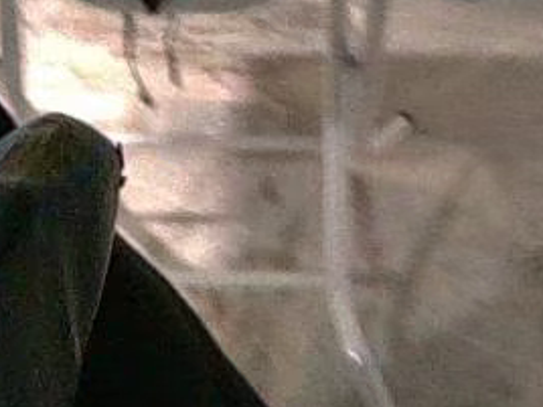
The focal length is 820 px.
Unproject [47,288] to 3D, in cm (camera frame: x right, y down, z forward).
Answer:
(-2.1, 0.8, 7.9)

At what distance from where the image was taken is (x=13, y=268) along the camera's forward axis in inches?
2.81

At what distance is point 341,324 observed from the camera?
887 mm

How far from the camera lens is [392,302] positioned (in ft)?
3.377

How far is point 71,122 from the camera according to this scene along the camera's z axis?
0.099 meters

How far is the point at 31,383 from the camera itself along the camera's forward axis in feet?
0.251

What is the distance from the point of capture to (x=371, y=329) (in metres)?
1.005

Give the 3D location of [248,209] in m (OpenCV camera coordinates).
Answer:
(-0.031, 0.008, 1.147)

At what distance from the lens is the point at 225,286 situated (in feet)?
3.460

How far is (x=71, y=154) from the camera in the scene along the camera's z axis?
90 millimetres

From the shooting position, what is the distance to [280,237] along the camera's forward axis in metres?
1.109
